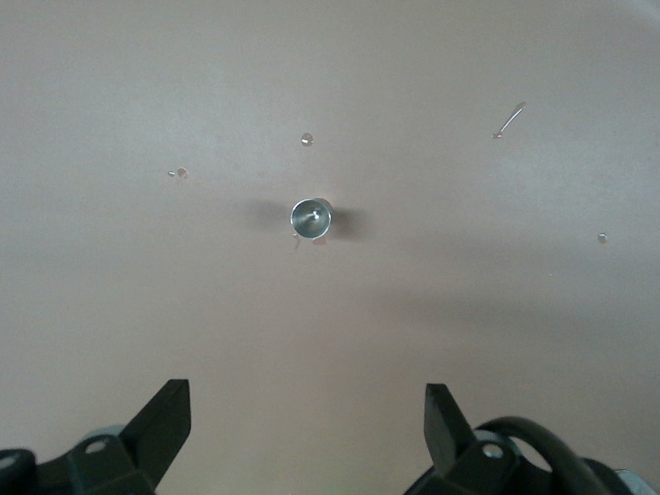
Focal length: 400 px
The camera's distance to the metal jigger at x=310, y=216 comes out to 23.1 inches.
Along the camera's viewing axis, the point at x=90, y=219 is 24.0 inches out.
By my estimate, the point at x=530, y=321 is 24.1 inches from the camera.
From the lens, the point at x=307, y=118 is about 22.6 inches away.
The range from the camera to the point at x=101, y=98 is 22.8 inches.
